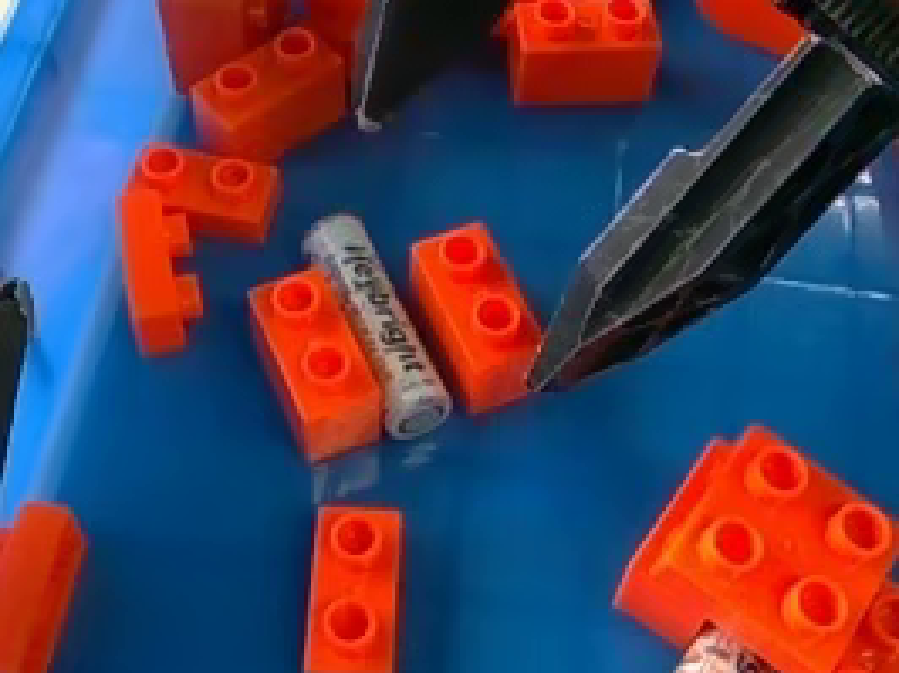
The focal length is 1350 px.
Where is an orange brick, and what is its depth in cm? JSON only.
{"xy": [481, 322], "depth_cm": 24.0}
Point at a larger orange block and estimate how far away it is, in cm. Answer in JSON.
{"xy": [353, 603], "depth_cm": 22.1}
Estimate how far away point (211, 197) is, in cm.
27.1
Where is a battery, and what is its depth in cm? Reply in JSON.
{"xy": [414, 393], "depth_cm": 24.2}
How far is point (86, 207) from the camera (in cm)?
25.3
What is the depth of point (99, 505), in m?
0.243
